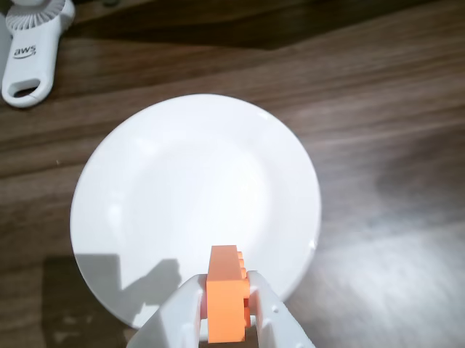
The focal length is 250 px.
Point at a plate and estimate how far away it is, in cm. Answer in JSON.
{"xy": [199, 172], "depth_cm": 21.3}
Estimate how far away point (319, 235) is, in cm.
18.4
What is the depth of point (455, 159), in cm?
19.6
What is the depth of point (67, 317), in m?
0.181
